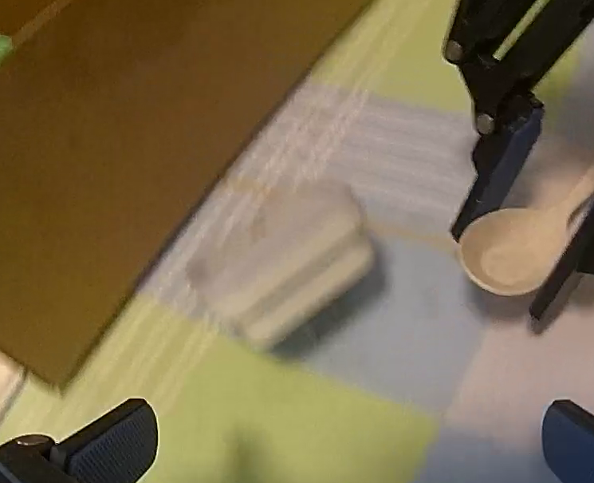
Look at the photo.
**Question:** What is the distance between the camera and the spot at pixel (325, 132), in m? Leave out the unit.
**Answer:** 0.295

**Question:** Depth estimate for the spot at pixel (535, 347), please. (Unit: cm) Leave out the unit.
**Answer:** 20.8

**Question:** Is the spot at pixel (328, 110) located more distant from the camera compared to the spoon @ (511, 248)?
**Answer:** Yes.

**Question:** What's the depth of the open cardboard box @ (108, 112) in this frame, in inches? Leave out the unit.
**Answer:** 8.3

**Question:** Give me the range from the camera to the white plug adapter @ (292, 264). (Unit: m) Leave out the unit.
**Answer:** 0.191

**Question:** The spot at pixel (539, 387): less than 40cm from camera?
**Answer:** Yes.

